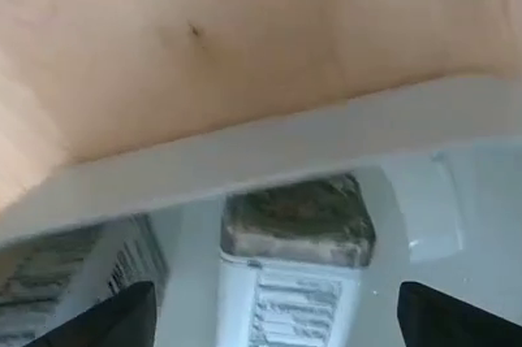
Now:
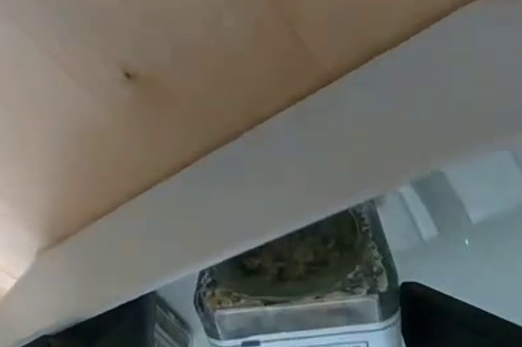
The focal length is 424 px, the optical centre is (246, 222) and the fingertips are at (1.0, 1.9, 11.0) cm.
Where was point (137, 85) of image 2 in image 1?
[199, 44]
